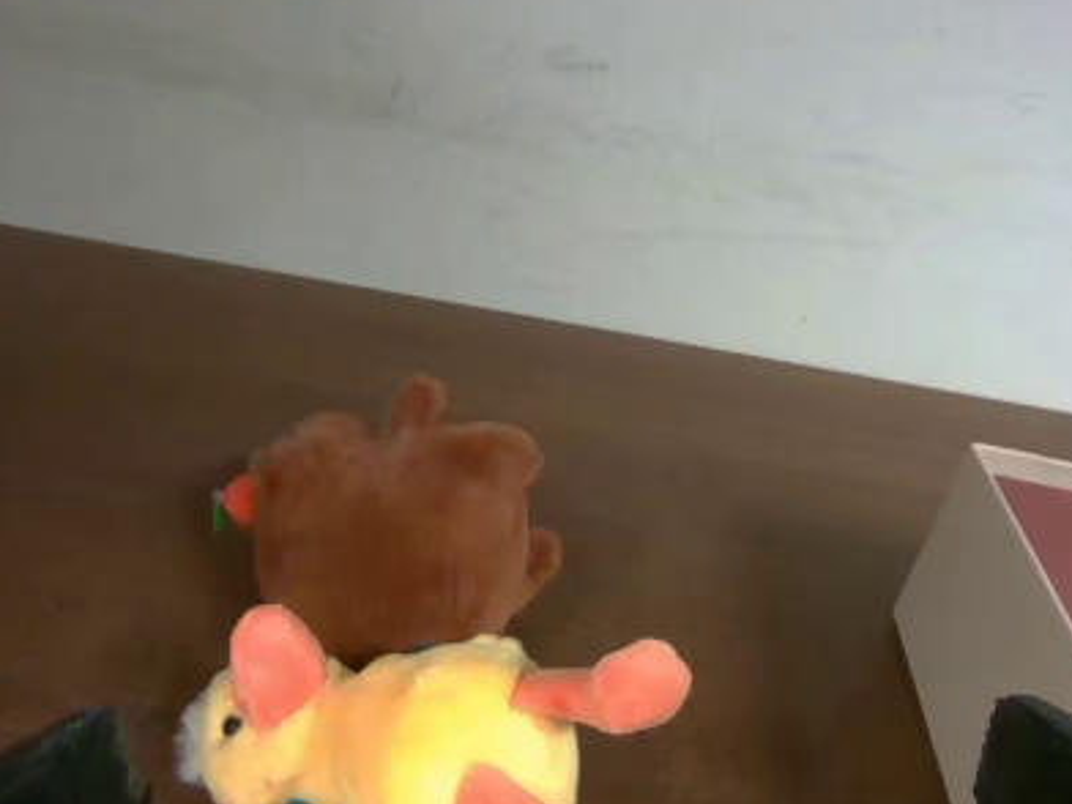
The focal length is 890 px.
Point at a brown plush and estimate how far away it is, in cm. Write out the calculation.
Location: (406, 559)
Edges: (261, 582), (540, 471)
Apparent size = sqrt((540 - 261)^2 + (582 - 471)^2) = 300 px
Physical size ≈ 10.3 cm
Depth = focal length * physical size / apparent size = 890 * 10.3 / 300 = 30.6 cm
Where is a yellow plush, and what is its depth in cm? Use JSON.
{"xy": [406, 761], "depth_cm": 21.9}
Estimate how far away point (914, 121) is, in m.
0.550
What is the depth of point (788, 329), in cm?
62.3
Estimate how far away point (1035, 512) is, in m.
0.369
